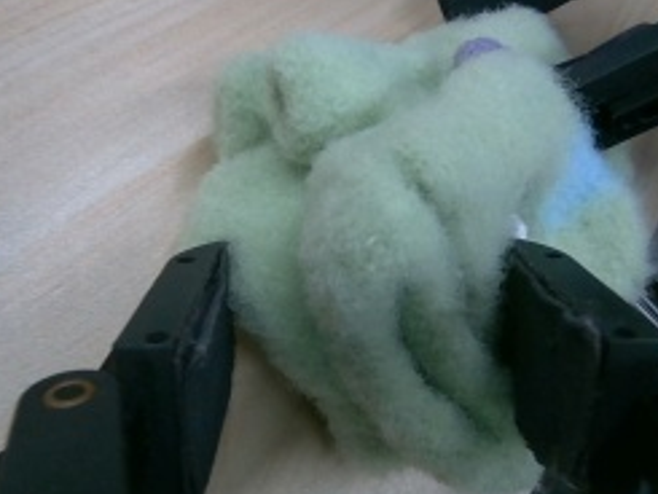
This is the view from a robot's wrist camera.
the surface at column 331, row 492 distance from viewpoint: 0.11m.
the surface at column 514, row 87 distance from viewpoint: 0.10m.
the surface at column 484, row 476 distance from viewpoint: 0.09m.
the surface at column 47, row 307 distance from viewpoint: 0.10m.
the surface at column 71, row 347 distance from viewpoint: 0.10m.
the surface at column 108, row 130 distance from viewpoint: 0.12m.
